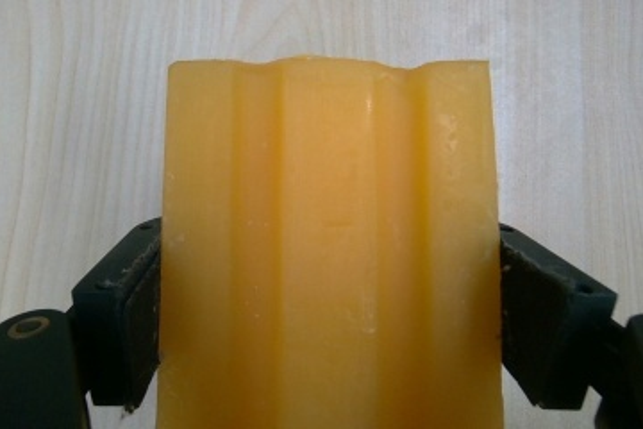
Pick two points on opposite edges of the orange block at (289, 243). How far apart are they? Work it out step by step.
Real size ≈ 6.7 cm
Edge pixels: (163, 243), (499, 243)
Size in the image = 499 − 163 = 336 px
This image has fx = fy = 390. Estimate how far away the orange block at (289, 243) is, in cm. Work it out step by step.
Depth = focal length × real size / size in the image = 390 × 6.7 / 336 = 7.8 cm
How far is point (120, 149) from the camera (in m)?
0.172
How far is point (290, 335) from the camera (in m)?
0.073
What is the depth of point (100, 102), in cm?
17.4
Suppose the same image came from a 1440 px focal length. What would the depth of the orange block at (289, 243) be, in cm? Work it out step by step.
Depth = focal length × real size / size in the image = 1440 × 6.7 / 336 = 28.7 cm
